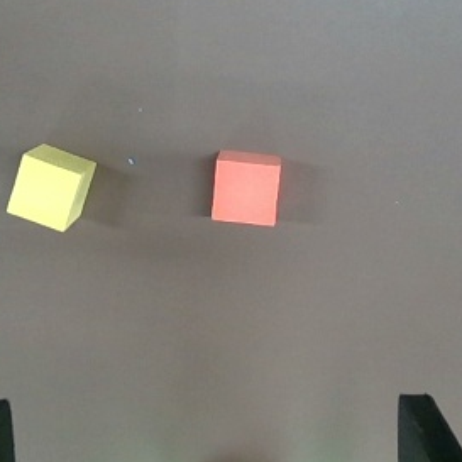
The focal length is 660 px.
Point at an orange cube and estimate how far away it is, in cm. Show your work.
Pixel: (247, 176)
Opposite edges: (215, 185), (278, 191)
Apparent span = √((278 − 215)² + (191 − 185)²) = 63 px
Actual span ≈ 6.0 cm
Depth = focal length × actual span / apparent span = 660 × 6.0 / 63 = 62.9 cm
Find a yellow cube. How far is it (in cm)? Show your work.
Pixel: (51, 185)
Opposite edges: (39, 222), (63, 150)
Apparent span = √((63 − 39)² + (222 − 150)²) = 76 px
Actual span ≈ 7.7 cm
Depth = focal length × actual span / apparent span = 660 × 7.7 / 76 = 66.9 cm
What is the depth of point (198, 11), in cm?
65.2
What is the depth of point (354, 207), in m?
0.69
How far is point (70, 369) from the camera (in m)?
0.74
